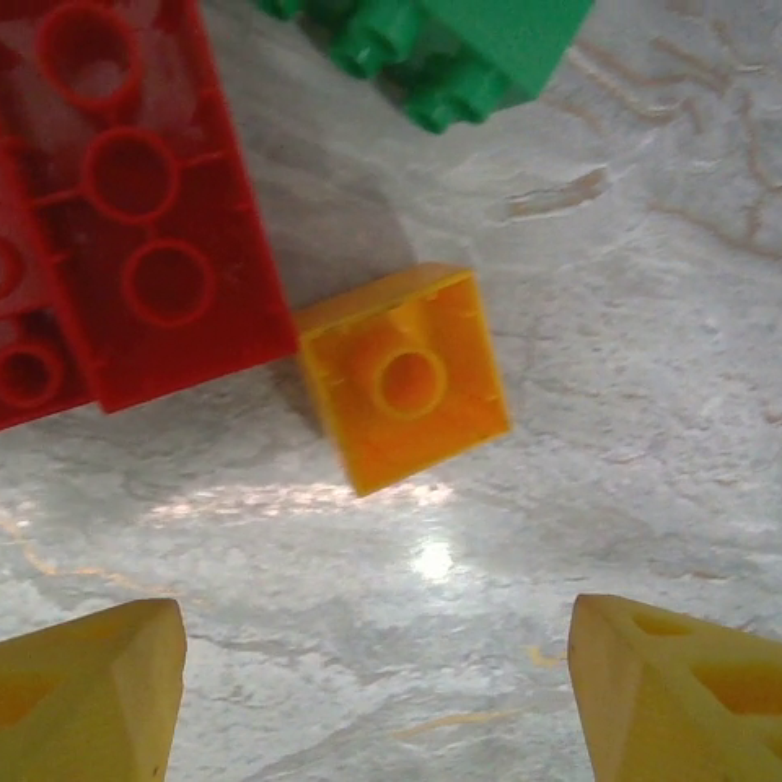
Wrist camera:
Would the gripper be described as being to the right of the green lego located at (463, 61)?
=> no
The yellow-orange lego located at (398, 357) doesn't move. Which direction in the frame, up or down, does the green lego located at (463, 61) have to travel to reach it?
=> down
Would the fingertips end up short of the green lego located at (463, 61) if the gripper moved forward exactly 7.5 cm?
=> no
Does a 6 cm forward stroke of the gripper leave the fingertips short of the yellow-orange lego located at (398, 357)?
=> no
